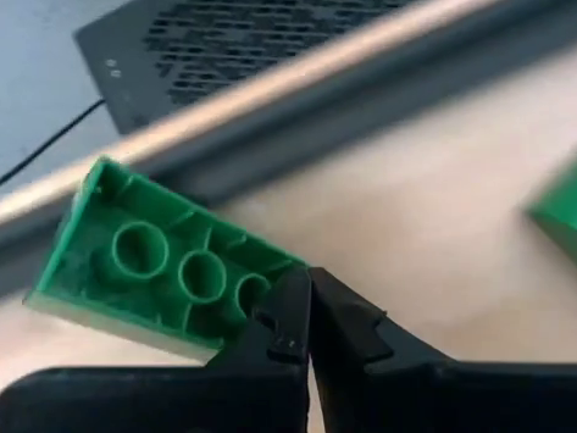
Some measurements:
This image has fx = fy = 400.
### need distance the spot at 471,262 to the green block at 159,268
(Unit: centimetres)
9.3 centimetres

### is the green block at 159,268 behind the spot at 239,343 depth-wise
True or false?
True

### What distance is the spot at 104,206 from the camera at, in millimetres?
94 millimetres

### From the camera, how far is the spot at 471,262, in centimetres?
12.5 centimetres

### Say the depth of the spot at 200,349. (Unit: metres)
0.101 metres

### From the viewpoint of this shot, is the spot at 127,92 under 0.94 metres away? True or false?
True

